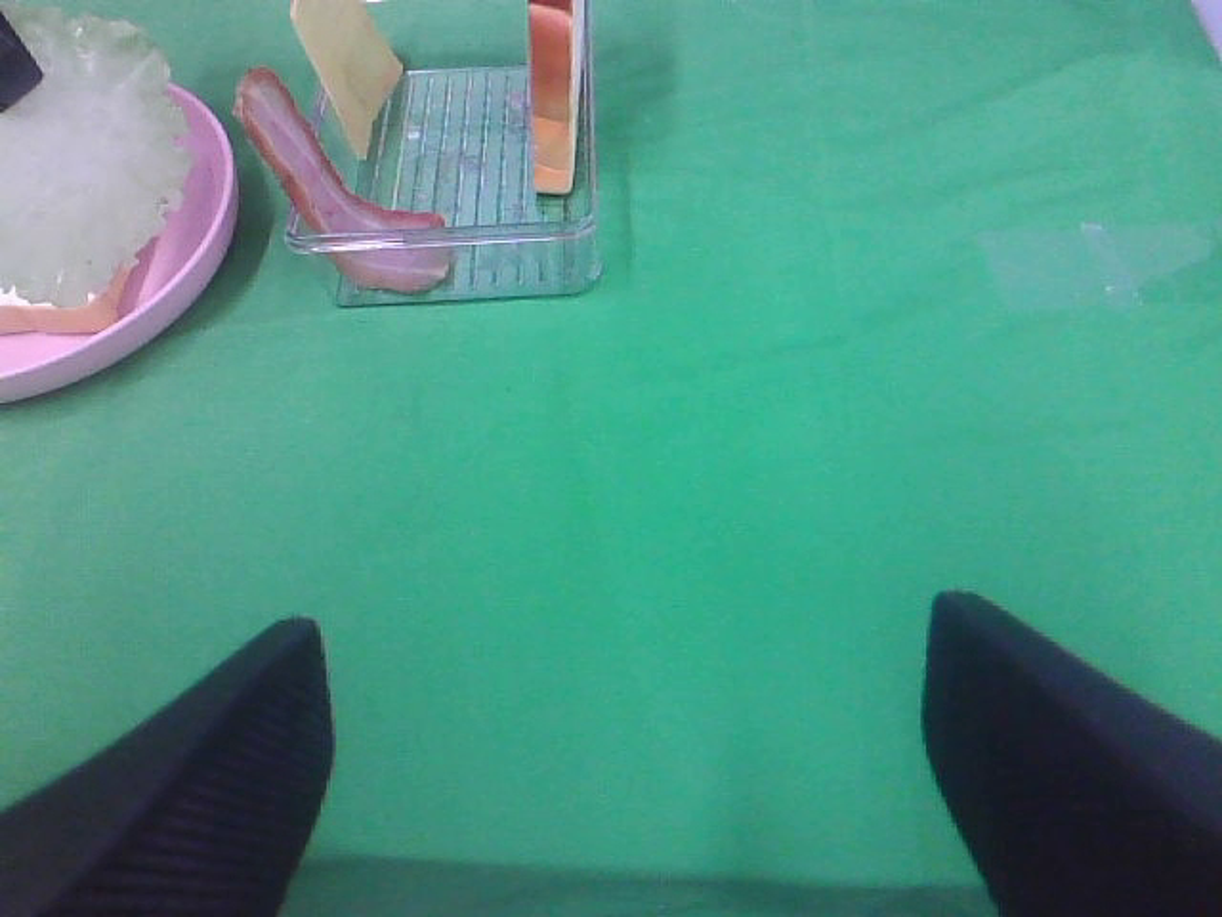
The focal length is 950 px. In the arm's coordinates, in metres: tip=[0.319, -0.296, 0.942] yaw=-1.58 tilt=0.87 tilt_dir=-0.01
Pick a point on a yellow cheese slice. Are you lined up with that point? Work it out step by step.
Yellow cheese slice: at (358, 67)
Where the gripper would land if lowered vertically: (592, 841)
Error right in the image ≈ -0.117 m
Error up in the image ≈ 0.357 m
Image right, in the arm's axes = (cos(yaw), sin(yaw)) = (cos(-1.58), sin(-1.58)) = (-0.009, -1.000)
Image up, in the arm's axes = (-sin(yaw), cos(yaw)) = (1.000, -0.009)
Move = error right × image right + error up × image up = -0.117 × (-0.009, -1.000) + 0.357 × (1.000, -0.009) = (0.358, 0.114) m
Goal = tip + move = (0.319, -0.296) + (0.358, 0.114) = (0.677, -0.182) m
Length of the move = √(0.358² + 0.114²) = 0.376 m
Lined up (within 0.02 m)? 0.376 ≥ 0.02, so no
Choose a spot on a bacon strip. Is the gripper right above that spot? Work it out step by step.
Bacon strip: at (264, 109)
Where the gripper would land if lowered vertically: (592, 841)
Error right in the image ≈ -0.131 m
Error up in the image ≈ 0.265 m
Image right, in the arm's axes = (cos(yaw), sin(yaw)) = (cos(-1.58), sin(-1.58)) = (-0.009, -1.000)
Image up, in the arm's axes = (-sin(yaw), cos(yaw)) = (1.000, -0.009)
Move = error right × image right + error up × image up = -0.131 × (-0.009, -1.000) + 0.265 × (1.000, -0.009) = (0.266, 0.129) m
Goal = tip + move = (0.319, -0.296) + (0.266, 0.129) = (0.585, -0.167) m
Length of the move = √(0.266² + 0.129²) = 0.296 m
Lined up (within 0.02 m)? 0.296 ≥ 0.02, so no
